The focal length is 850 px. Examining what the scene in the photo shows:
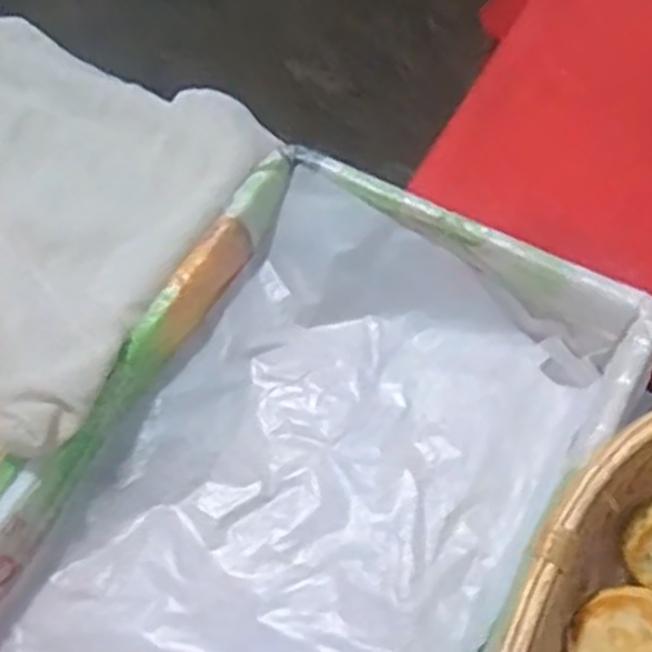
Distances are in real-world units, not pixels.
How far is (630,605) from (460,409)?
0.788ft

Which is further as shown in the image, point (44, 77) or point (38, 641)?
point (44, 77)

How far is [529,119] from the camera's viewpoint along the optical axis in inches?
46.15

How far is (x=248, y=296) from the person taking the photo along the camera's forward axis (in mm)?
894

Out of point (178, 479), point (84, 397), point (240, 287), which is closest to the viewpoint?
point (84, 397)

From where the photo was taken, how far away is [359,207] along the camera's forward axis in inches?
34.43

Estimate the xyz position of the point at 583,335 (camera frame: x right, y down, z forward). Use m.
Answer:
(0.252, 0.010, 0.836)

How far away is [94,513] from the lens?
0.778 meters

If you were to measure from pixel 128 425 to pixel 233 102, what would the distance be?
1.175 ft

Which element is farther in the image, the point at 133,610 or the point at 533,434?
the point at 533,434

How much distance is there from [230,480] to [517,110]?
68.1cm

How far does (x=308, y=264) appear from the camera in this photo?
0.894 m

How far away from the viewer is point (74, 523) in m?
0.770

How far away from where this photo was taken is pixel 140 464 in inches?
31.22

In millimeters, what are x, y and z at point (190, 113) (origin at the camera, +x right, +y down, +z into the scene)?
(-146, -228, 911)

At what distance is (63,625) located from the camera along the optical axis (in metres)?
0.729

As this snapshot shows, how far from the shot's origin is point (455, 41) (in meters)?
2.459

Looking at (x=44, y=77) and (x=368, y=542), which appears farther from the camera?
(x=44, y=77)

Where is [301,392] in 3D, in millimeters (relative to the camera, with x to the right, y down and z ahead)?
(-25, 67, 863)

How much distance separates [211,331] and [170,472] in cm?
15.0

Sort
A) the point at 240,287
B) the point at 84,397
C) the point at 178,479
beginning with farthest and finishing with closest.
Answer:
the point at 240,287
the point at 178,479
the point at 84,397

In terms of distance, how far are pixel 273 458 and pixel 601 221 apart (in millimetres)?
568

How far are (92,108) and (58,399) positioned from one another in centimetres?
36.6
